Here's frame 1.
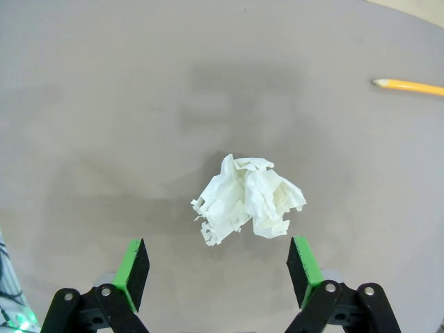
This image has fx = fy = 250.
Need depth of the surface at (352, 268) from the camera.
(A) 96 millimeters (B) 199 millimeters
(B)
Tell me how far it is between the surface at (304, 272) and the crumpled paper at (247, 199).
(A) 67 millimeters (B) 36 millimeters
(A)
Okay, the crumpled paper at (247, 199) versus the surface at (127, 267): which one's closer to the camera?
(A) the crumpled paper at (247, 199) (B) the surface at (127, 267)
(B)
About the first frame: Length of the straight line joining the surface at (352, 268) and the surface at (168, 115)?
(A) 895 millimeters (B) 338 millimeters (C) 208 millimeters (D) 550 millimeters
(C)
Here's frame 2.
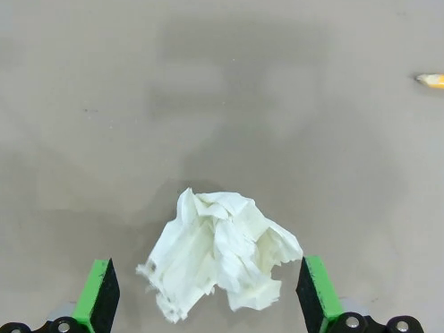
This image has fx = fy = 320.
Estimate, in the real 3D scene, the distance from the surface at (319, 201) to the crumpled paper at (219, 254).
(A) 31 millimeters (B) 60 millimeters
(B)
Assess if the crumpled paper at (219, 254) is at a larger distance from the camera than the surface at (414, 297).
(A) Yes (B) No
(B)
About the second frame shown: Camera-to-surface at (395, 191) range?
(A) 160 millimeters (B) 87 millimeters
(A)
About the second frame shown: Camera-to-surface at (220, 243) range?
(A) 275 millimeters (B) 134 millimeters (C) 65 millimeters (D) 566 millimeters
(B)
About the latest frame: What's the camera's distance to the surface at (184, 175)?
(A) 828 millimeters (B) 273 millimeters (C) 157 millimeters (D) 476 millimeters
(C)
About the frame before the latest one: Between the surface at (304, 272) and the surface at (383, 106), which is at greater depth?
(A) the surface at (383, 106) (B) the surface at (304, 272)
(A)
